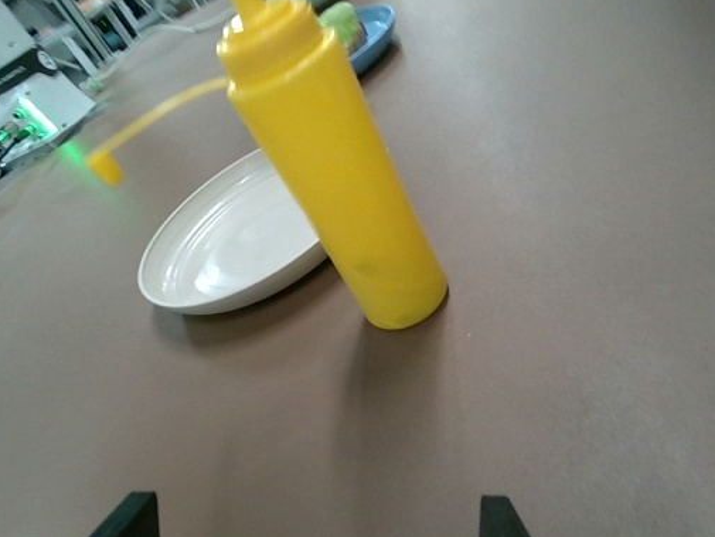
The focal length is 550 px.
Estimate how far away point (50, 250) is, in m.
0.617
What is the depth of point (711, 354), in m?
0.197
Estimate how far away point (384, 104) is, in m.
0.488
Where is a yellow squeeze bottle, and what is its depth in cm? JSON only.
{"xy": [295, 92], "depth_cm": 19.0}
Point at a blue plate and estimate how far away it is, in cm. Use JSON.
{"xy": [380, 30], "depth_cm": 54.9}
